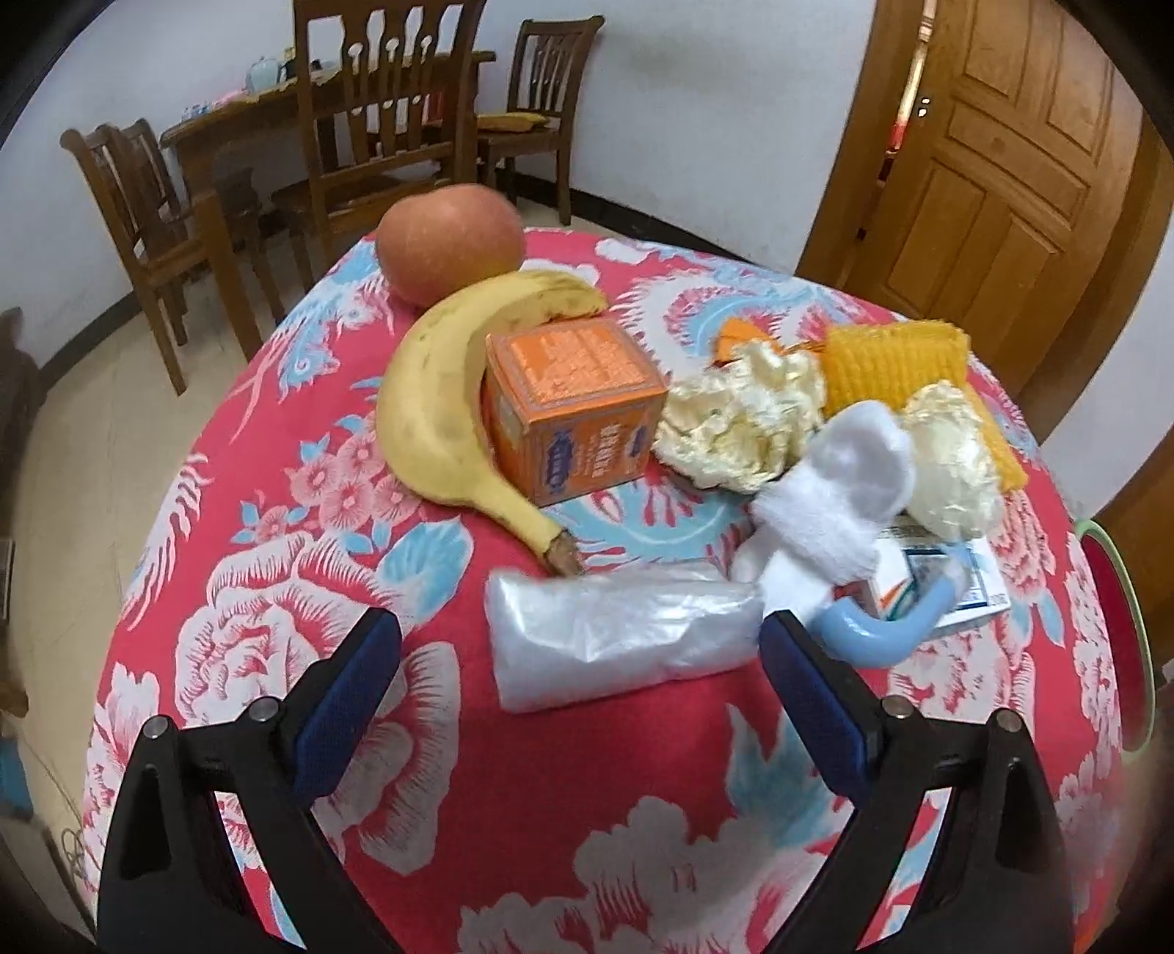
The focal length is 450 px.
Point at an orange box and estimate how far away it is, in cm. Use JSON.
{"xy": [579, 410], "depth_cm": 12.5}
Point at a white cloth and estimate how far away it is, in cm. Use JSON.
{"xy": [829, 500], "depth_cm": 11.9}
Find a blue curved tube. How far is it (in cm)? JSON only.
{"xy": [880, 630], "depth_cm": 10.3}
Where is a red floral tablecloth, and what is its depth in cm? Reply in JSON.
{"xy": [573, 792], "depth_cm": 10.3}
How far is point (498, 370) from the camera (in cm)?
13.6
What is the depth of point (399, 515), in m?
0.15
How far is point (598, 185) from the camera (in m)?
1.51
